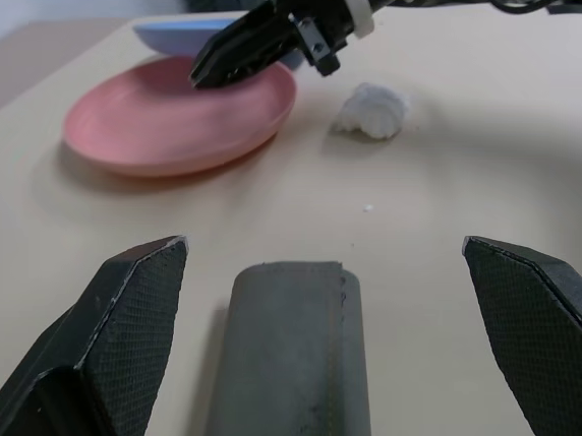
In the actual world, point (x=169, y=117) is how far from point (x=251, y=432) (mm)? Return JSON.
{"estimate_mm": 295}
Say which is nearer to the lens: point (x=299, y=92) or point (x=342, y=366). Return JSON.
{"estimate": "point (x=342, y=366)"}
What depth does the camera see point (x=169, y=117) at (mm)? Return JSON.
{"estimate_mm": 368}
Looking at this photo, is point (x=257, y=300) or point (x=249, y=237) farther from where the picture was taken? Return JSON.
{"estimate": "point (x=249, y=237)"}
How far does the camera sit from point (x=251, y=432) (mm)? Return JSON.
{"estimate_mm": 149}
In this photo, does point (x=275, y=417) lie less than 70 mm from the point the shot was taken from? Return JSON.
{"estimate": false}
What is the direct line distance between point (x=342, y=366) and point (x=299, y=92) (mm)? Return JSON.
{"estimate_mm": 285}
